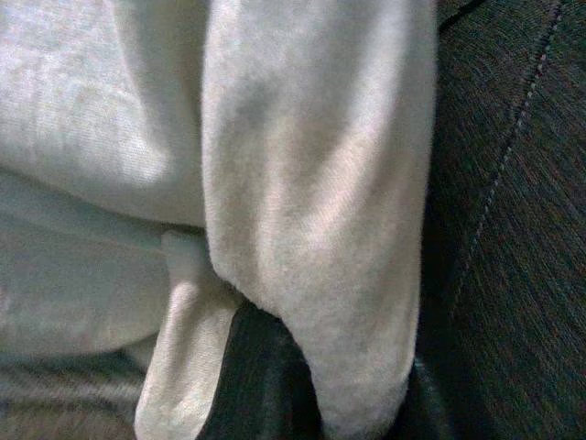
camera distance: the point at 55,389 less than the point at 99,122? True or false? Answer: false
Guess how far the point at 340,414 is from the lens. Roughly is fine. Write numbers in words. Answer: five centimetres
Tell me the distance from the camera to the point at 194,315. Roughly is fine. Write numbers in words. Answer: eight centimetres
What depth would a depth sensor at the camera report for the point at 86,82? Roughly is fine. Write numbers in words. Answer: six centimetres
